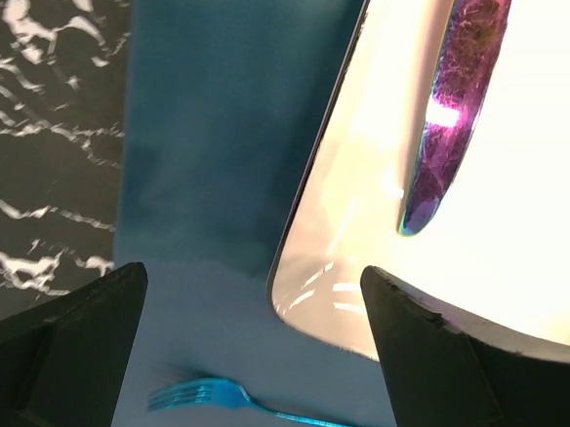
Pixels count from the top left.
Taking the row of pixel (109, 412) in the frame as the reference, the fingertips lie above it.
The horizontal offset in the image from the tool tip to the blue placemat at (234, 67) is 0.8 cm to the left.
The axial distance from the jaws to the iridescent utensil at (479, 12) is 4.7 cm.
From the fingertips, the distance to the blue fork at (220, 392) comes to 12.1 cm.
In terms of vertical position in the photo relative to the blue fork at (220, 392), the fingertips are further up.
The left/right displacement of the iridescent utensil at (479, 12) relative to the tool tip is 7.1 cm to the right.
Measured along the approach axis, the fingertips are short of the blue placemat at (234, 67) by 6.5 cm.
